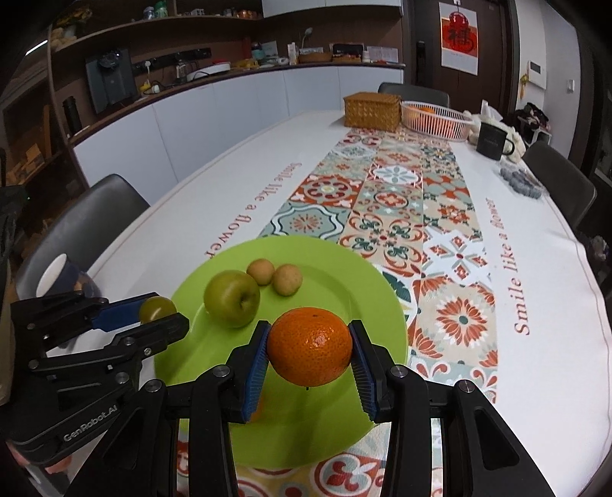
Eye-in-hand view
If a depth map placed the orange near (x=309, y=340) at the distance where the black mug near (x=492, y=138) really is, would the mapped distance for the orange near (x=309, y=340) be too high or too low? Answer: Too high
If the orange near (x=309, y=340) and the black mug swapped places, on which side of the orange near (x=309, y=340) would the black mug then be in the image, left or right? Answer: Left
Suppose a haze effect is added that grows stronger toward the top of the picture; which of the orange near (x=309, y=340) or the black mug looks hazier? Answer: The black mug
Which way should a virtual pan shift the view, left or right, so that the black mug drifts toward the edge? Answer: Left
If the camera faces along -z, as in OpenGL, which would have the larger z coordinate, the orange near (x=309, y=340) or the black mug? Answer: The orange
